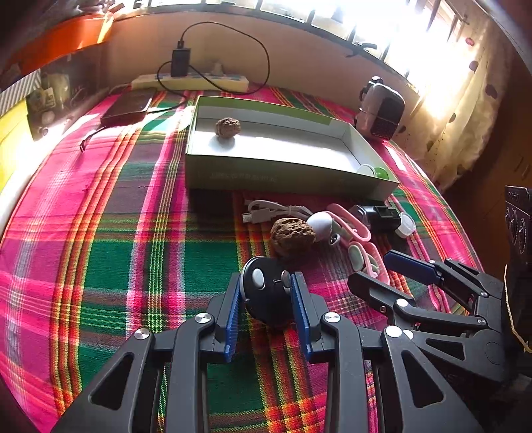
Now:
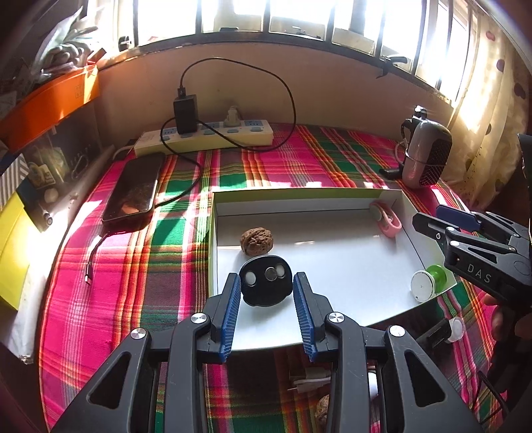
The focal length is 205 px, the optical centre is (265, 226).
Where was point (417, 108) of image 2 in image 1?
[375, 77]
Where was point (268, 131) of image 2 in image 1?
[245, 81]
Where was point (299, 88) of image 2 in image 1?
[276, 56]
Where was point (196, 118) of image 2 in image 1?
[188, 65]
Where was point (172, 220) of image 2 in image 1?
[160, 120]
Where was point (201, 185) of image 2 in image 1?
[186, 105]
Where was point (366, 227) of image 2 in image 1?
[319, 142]
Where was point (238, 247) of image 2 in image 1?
[214, 133]
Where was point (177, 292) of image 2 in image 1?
[157, 154]
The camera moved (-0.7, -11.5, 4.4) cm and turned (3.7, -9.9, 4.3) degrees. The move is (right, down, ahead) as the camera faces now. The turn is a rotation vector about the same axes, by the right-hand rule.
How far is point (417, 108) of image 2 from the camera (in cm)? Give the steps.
Same point in image 1: (375, 77)
Lens distortion: too large to triangulate
Depth ~ 25.3 cm
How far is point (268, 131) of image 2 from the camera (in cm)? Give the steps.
Same point in image 1: (245, 81)
Lens distortion: too large to triangulate
Depth ~ 33.4 cm
